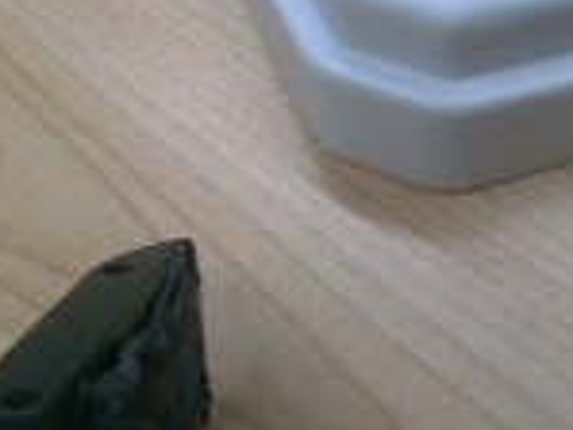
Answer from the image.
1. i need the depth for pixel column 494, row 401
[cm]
10.2 cm
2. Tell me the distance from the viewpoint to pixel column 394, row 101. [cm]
10.7 cm
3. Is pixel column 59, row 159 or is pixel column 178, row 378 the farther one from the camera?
pixel column 59, row 159
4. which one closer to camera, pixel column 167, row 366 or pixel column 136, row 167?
pixel column 167, row 366
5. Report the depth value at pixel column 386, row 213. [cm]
11.8 cm
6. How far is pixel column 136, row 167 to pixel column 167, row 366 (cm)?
5.2 cm
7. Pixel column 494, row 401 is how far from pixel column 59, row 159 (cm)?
7.3 cm
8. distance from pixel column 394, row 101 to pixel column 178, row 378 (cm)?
4.5 cm
